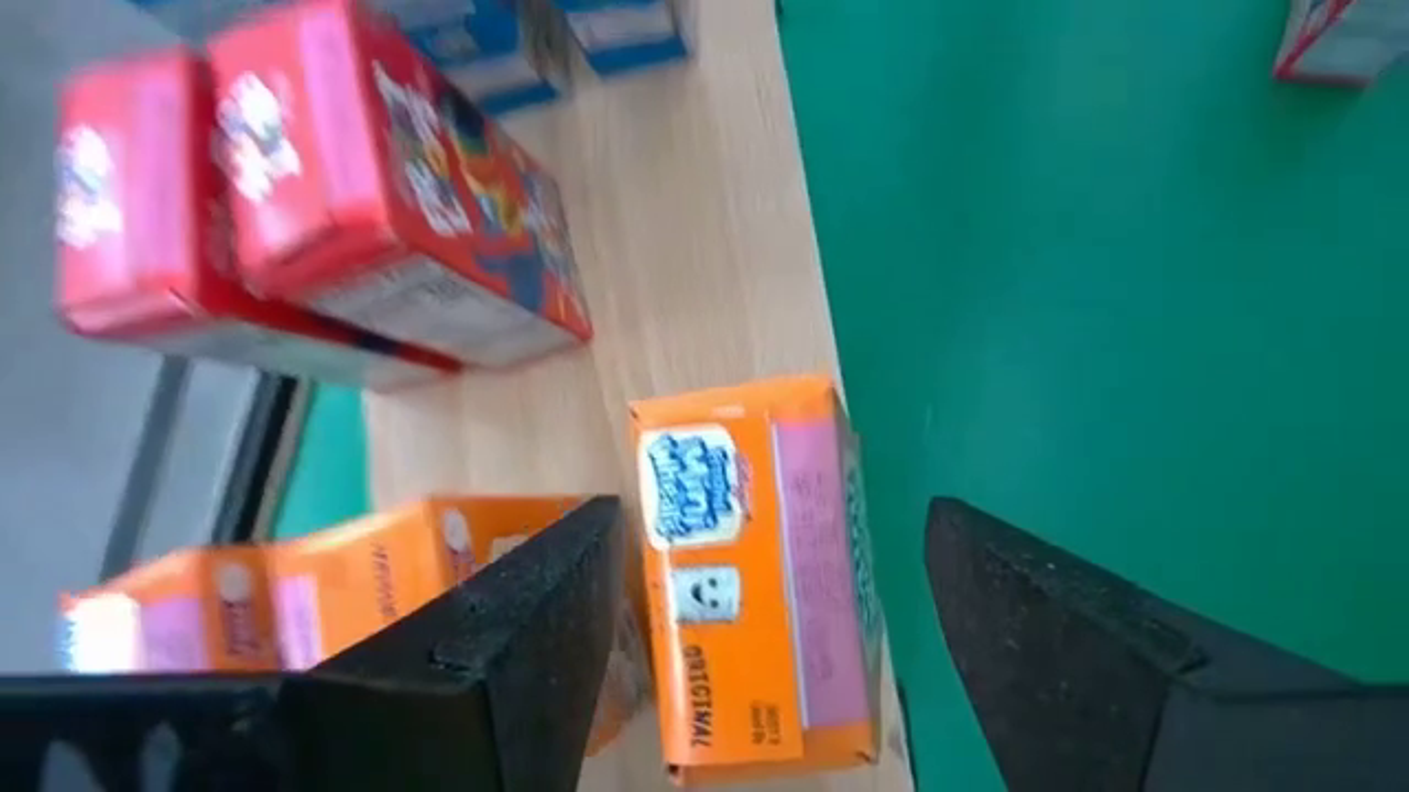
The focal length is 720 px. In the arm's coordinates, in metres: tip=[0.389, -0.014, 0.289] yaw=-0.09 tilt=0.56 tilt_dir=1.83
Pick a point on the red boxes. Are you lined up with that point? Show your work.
Red boxes: pixel (331, 199)
Spot straight below the gripper: (793, 528)
Gap right in the image ≈ -0.105 m
Gap up in the image ≈ 0.075 m
Image right, in the arm's axes = (cos(yaw), sin(yaw)) = (cos(-0.09), sin(-0.09)) = (0.996, -0.090)
Image up, in the arm's axes = (-sin(yaw), cos(yaw)) = (0.090, 0.996)
Move = gap right × image right + gap up × image up = -0.105 × (0.996, -0.090) + 0.075 × (0.090, 0.996) = (-0.098, 0.084) m
Goal = tip + move = (0.389, -0.014) + (-0.098, 0.084) = (0.291, 0.070) m
Distance to move = √((-0.098)² + 0.084²) = 0.129 m
Lined up (within 0.02 m)? 0.129 ≥ 0.02, so no
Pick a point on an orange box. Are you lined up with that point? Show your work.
Orange box: pixel (749, 559)
Spot straight below the gripper: (793, 528)
Gap right in the image ≈ -0.008 m
Gap up in the image ≈ -0.006 m
Image right, in the arm's axes = (cos(yaw), sin(yaw)) = (cos(-0.09), sin(-0.09)) = (0.996, -0.090)
Image up, in the arm's axes = (-sin(yaw), cos(yaw)) = (0.090, 0.996)
Move = gap right × image right + gap up × image up = -0.008 × (0.996, -0.090) + (-0.006) × (0.090, 0.996) = (-0.009, -0.005) m
Goal = tip + move = (0.389, -0.014) + (-0.009, -0.005) = (0.380, -0.019) m
Distance to move = √((-0.009)² + (-0.005)²) = 0.010 m
Lined up (within 0.02 m)? 0.010 < 0.02, so yes
